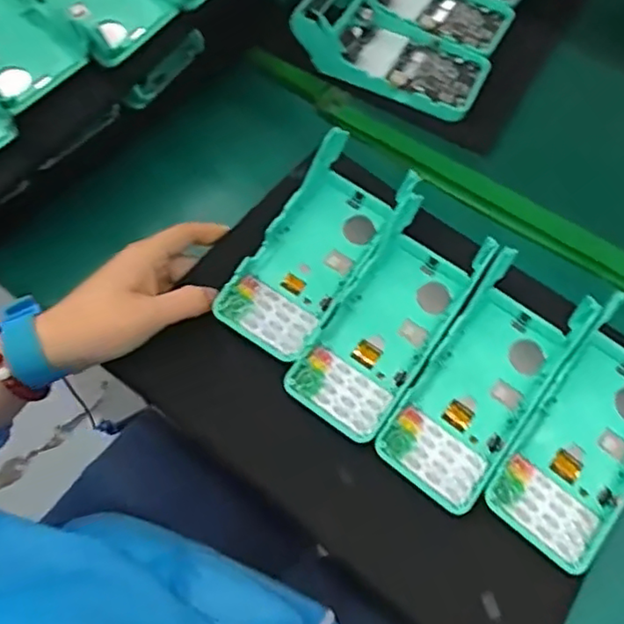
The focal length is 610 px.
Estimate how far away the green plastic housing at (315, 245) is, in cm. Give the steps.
Edge pixels: (348, 134), (220, 322)
Real span ≈ 17.4 cm
Span in pixels = √((348 − 220)² + (322 − 134)²) = 227 px
Depth = focal length × real span / span in pixels = 610 × 17.4 / 227 = 46.8 cm
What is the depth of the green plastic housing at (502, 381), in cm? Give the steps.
Edge pixels: (591, 297), (448, 512)
Real span ≈ 17.8 cm
Span in pixels = √((591 − 448)² + (512 − 297)²) = 258 px
Depth = focal length × real span / span in pixels = 610 × 17.8 / 258 = 42.1 cm
